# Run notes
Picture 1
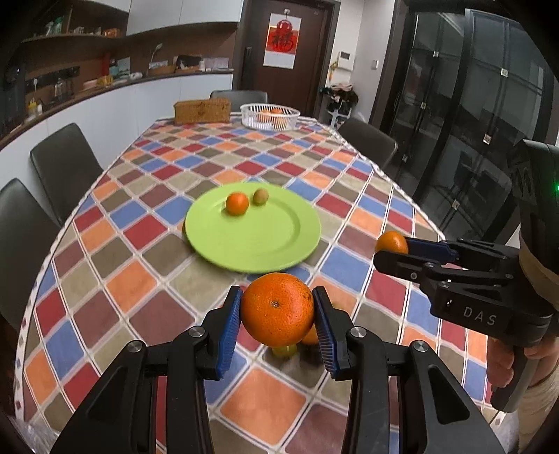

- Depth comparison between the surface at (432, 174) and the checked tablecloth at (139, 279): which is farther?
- The surface at (432, 174).
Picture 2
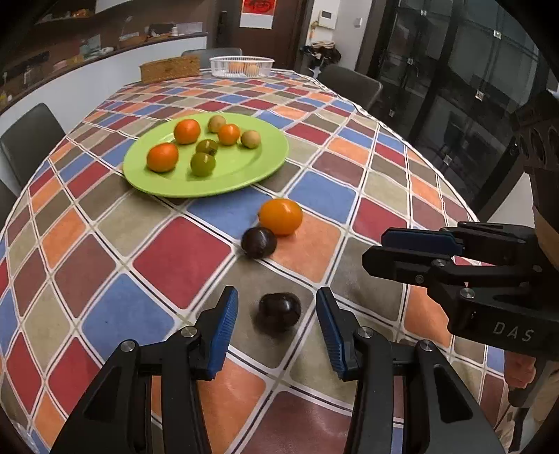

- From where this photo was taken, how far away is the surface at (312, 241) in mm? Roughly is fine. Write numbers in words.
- One hundred ninety-seven millimetres.
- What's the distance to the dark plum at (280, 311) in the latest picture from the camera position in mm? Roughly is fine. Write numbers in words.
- One hundred thirty-three millimetres.
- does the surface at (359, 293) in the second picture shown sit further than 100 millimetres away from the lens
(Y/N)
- Y.
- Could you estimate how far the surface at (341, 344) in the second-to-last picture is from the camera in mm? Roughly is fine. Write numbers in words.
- Seventy-three millimetres.
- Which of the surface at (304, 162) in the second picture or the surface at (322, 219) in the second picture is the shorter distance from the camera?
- The surface at (322, 219) in the second picture.
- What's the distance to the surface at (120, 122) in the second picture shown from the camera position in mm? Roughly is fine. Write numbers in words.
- Three hundred thirty-nine millimetres.
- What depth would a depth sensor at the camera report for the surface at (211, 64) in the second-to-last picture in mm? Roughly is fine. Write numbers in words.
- One thousand four hundred sixty-nine millimetres.
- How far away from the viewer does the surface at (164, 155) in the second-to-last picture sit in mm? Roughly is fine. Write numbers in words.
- Five hundred forty-five millimetres.
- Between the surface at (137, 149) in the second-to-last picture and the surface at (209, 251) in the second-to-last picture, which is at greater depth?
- The surface at (137, 149) in the second-to-last picture.
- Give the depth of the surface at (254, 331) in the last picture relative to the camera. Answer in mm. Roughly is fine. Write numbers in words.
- One hundred forty millimetres.
